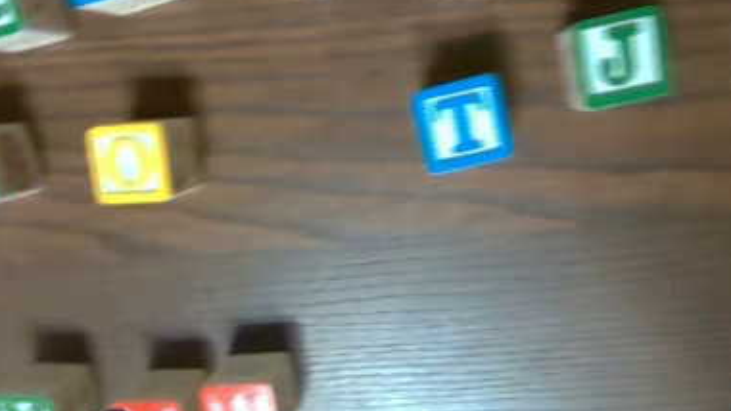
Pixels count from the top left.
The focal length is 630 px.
the yellow cube near (x=142, y=156) broader than 2 centimeters
(A) Yes
(B) No
Answer: A
